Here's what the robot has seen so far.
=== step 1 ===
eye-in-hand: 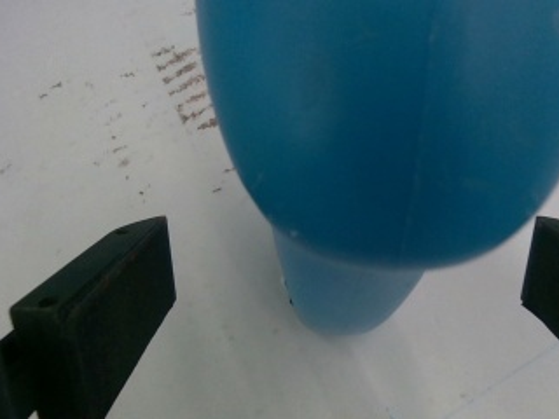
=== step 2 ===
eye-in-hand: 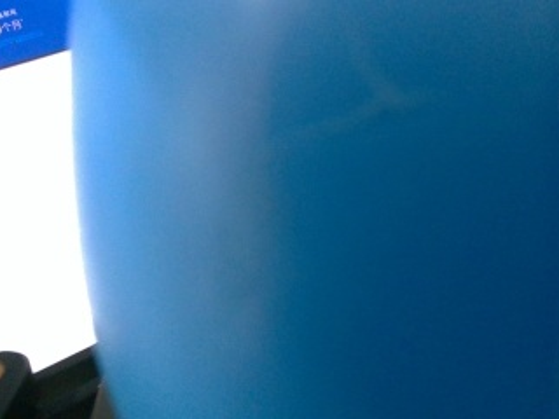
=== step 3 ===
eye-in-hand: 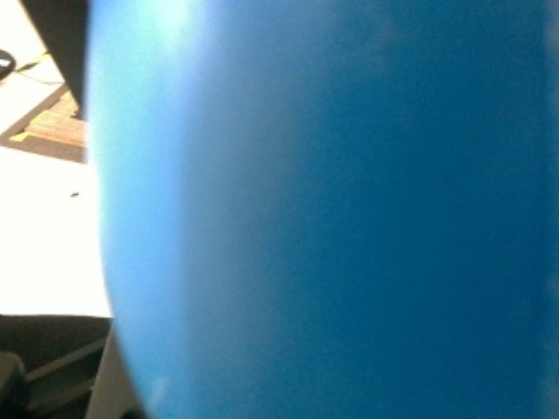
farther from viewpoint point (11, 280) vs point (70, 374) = Point (11, 280).
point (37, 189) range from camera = 45 inches.
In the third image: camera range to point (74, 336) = 16 inches.
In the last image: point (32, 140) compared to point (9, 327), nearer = Point (9, 327).
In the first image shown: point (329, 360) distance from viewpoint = 7 inches.
